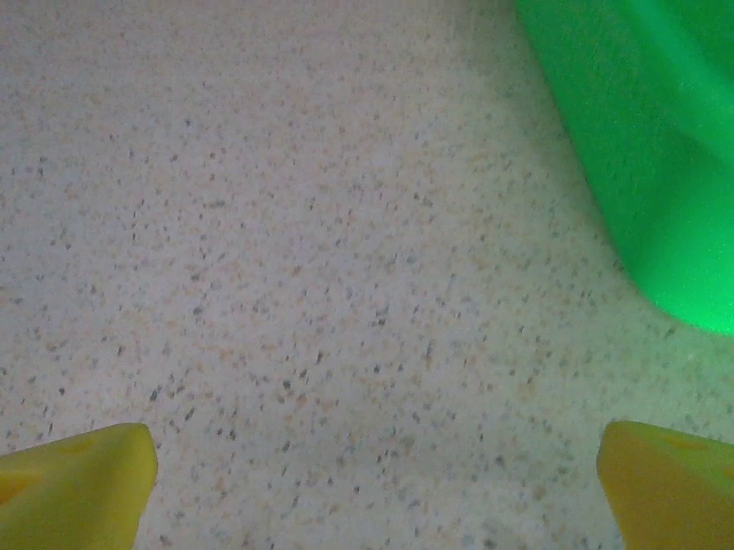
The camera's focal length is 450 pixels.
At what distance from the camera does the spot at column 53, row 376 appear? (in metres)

0.17 metres

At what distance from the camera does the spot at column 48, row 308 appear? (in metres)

0.18 metres

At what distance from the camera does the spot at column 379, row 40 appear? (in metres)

0.31 metres

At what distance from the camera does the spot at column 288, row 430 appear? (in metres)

0.15 metres

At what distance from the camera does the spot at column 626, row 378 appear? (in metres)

0.16 metres

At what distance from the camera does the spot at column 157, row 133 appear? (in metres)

0.25 metres

